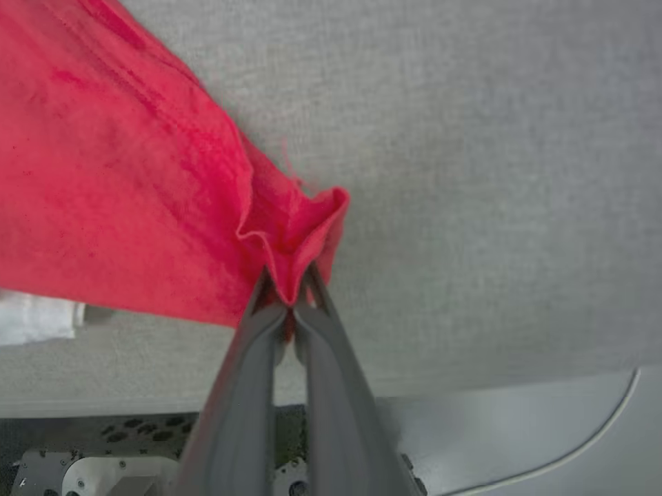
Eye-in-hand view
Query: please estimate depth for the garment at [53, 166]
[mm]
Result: 128 mm
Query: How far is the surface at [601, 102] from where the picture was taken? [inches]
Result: 5.5 in
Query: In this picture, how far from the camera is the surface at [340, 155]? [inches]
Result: 5.4 in
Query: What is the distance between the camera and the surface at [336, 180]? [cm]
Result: 13.8 cm
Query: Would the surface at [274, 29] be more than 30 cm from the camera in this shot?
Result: no
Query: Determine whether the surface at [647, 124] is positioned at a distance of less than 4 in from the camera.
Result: no
